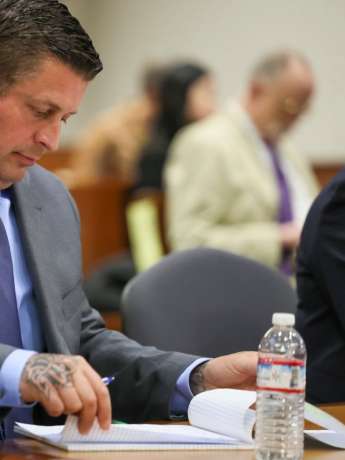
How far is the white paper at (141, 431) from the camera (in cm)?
453.5
